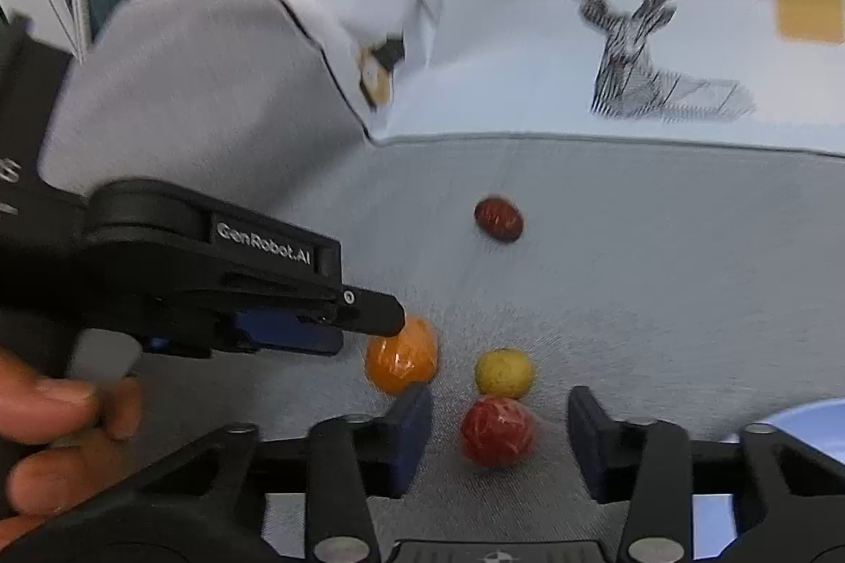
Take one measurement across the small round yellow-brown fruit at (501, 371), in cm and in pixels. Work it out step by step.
Physical span: about 2.7 cm
Edges: (475, 367), (534, 377)
Span in the image = sqrt((534 - 475)^2 + (377 - 367)^2) = 60 px
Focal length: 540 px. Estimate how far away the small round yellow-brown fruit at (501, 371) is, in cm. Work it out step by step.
Depth = focal length * physical span / span in the image = 540 * 2.7 / 60 = 24.3 cm
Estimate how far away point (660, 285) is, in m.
0.274
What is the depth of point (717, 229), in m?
0.289
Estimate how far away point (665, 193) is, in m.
0.317
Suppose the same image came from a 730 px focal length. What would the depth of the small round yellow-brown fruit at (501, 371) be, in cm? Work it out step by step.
Depth = focal length * physical span / span in the image = 730 * 2.7 / 60 = 32.9 cm
